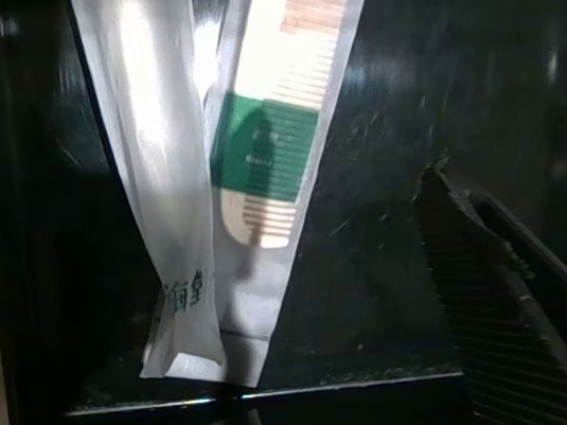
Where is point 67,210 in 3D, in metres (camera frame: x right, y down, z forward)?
(-0.066, -0.001, 0.203)

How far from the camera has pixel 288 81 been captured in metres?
0.21

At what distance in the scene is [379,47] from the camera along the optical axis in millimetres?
217

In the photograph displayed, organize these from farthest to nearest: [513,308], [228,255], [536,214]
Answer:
[536,214]
[228,255]
[513,308]

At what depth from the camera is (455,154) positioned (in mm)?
231

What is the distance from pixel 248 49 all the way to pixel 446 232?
98mm

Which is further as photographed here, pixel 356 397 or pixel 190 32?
pixel 356 397

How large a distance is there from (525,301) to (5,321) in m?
0.14

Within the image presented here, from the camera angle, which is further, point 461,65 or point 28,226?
point 461,65

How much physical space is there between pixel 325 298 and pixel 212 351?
0.134ft

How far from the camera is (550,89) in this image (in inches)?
9.23

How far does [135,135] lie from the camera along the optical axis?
7.65 inches

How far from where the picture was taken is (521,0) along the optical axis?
0.739 ft

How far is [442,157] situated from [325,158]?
0.124 feet

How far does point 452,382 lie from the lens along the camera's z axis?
0.25 meters

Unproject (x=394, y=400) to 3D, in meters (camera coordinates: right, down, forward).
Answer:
(0.035, 0.061, 0.234)

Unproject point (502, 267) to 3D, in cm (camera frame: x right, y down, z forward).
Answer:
(3.2, 0.8, 11.2)

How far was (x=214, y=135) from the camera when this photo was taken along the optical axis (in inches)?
8.09

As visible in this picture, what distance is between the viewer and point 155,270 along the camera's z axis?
21.3 centimetres

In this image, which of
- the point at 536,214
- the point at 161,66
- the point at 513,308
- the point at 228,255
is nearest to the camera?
the point at 513,308

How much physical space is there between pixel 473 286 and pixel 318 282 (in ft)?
0.37

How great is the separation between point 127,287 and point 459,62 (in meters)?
0.12

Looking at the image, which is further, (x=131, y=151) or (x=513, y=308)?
(x=131, y=151)
